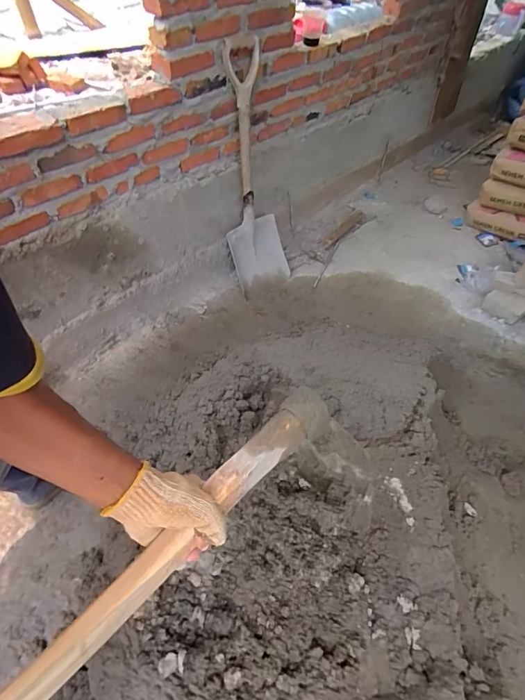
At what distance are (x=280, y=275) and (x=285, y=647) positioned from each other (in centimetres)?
131.4

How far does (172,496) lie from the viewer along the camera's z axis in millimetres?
426

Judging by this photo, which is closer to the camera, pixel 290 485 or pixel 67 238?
pixel 290 485

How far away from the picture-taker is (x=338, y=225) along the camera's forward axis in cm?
195.6

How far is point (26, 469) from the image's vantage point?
1.278 feet

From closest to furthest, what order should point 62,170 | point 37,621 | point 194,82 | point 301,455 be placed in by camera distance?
point 301,455
point 37,621
point 62,170
point 194,82

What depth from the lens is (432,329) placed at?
162.2cm

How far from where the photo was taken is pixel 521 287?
5.188ft

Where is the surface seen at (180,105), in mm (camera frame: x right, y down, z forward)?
(-253, -752, 1253)

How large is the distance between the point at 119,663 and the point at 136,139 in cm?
128.3

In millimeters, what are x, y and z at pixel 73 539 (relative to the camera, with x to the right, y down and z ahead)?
(-492, 492, 1060)

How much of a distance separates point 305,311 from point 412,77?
133.1 cm

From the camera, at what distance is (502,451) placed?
1260 millimetres

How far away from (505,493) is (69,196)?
4.980 ft

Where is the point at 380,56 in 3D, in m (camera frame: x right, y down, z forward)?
(0.514, -1.274, 1.770)

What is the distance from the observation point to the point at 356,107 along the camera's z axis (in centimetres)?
180.9

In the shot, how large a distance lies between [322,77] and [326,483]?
5.103 ft

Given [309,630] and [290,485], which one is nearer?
[290,485]

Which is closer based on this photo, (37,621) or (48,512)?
(37,621)

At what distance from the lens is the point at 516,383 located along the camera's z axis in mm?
1440

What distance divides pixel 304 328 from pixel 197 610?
948 mm

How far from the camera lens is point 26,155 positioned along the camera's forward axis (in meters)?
1.009

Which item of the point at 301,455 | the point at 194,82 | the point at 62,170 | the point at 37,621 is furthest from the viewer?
the point at 194,82
